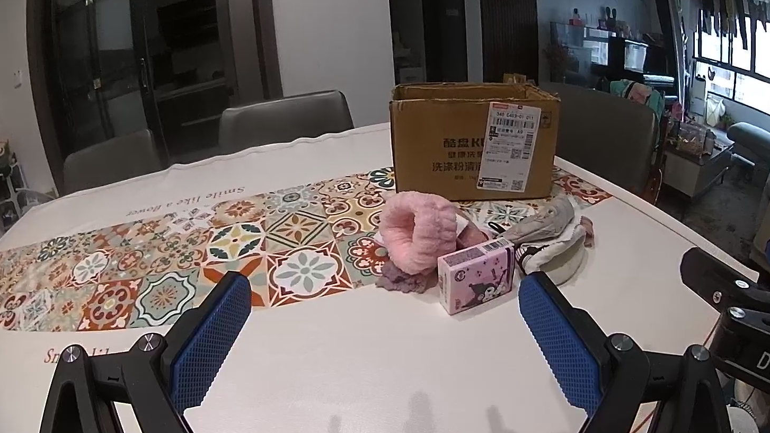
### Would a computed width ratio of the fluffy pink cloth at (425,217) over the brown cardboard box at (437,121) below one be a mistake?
no

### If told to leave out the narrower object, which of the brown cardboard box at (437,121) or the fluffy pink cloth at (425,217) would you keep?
the brown cardboard box

